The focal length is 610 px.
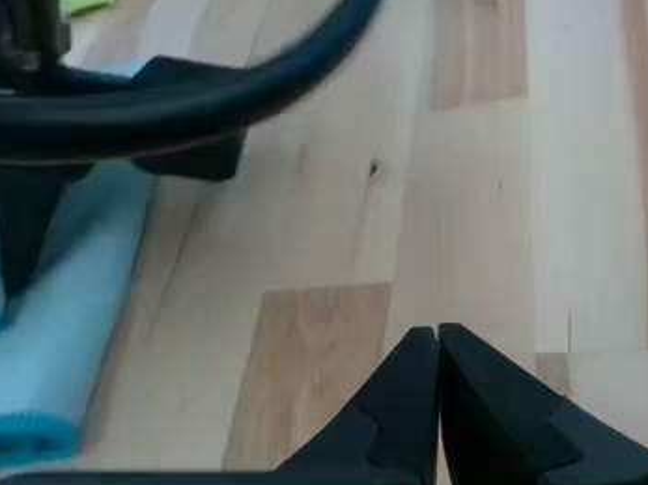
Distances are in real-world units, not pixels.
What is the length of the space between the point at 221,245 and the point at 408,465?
181 mm

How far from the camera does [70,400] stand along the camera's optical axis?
208 millimetres

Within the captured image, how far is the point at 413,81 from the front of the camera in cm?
24.3

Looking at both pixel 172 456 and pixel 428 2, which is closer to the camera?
pixel 172 456

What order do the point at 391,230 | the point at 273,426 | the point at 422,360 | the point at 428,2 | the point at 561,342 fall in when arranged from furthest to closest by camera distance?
the point at 428,2, the point at 391,230, the point at 273,426, the point at 561,342, the point at 422,360

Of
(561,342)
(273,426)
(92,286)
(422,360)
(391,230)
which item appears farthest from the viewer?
(92,286)

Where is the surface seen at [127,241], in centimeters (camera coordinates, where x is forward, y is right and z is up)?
(24.7, -7.7, 0.0)

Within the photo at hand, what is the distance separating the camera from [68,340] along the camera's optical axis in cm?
22.0

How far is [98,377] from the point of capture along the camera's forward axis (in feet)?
0.718

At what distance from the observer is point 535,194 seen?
188 millimetres

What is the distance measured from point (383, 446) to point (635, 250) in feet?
0.434

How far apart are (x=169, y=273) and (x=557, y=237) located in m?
0.142

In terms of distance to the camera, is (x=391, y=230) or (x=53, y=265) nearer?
(x=391, y=230)

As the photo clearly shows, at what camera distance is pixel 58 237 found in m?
0.251

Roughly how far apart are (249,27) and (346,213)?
152 mm

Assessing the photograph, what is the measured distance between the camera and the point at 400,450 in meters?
0.061

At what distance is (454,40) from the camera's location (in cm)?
24.8

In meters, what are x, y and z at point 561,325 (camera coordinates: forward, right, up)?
(0.161, 0.065, -0.023)

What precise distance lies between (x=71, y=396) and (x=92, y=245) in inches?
2.43

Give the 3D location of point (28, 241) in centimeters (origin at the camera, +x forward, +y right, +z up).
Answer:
(23.5, -10.9, 0.0)

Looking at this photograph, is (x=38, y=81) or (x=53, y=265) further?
(x=53, y=265)

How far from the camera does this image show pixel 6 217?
228 mm

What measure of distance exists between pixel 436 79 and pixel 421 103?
14 millimetres
